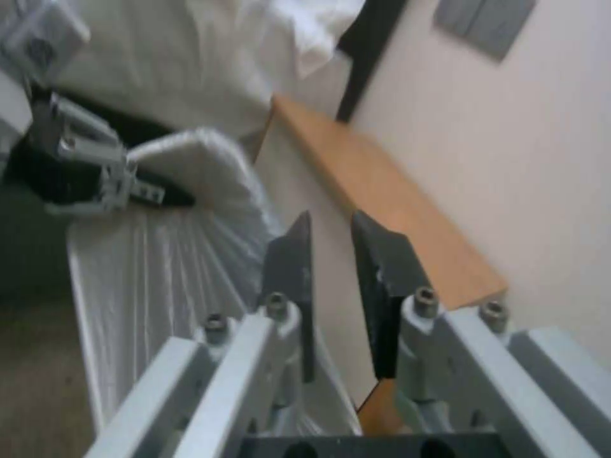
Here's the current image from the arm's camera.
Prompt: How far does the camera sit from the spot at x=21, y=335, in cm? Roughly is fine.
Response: 54

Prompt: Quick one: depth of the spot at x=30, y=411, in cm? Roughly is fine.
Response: 49

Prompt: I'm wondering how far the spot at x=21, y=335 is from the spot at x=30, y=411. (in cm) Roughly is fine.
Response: 12

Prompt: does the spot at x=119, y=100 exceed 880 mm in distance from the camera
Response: No.

